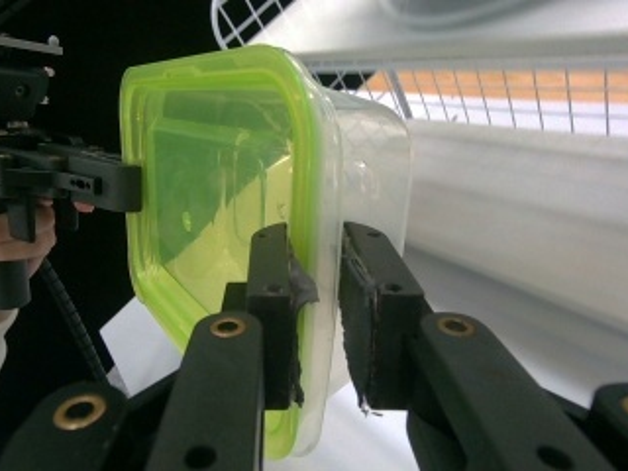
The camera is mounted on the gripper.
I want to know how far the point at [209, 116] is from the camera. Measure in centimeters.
Approx. 17.3 centimeters.

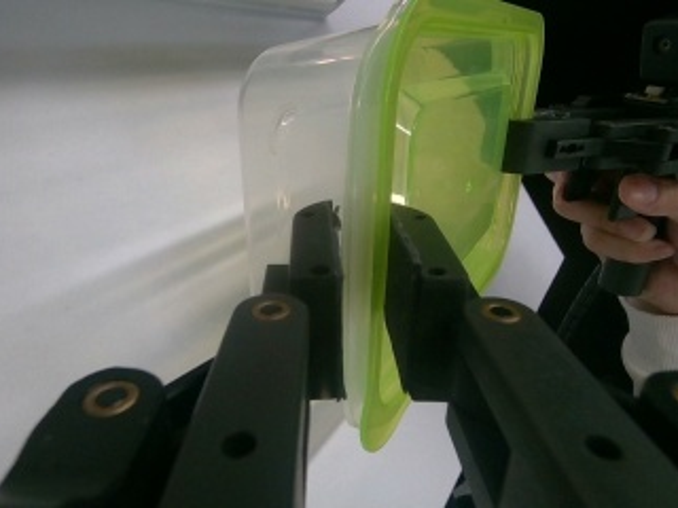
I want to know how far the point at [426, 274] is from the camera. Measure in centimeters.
Approx. 8.3 centimeters.

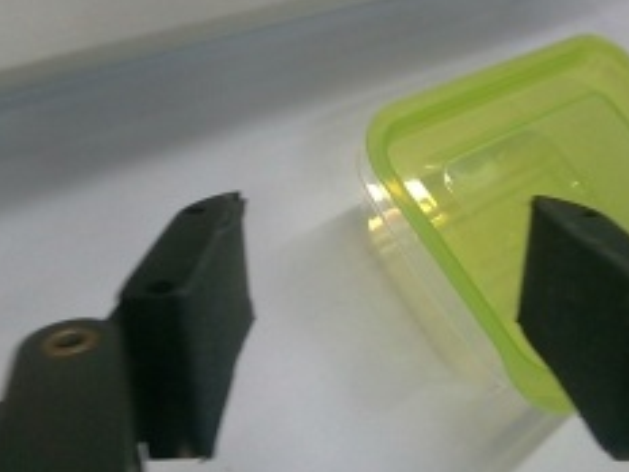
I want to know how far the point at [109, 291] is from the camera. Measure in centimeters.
Approx. 19.2 centimeters.

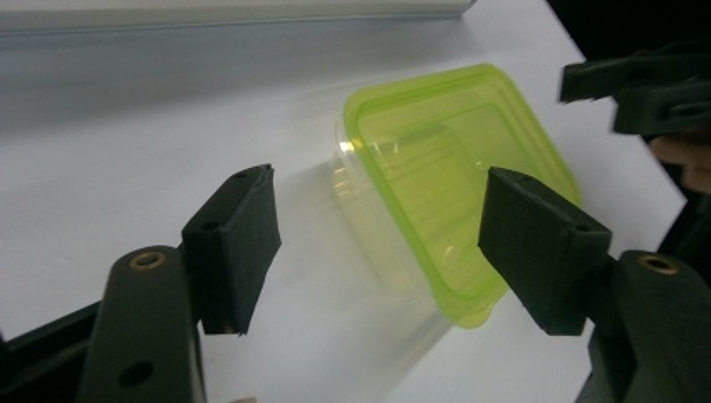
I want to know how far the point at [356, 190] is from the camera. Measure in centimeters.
Approx. 20.5 centimeters.

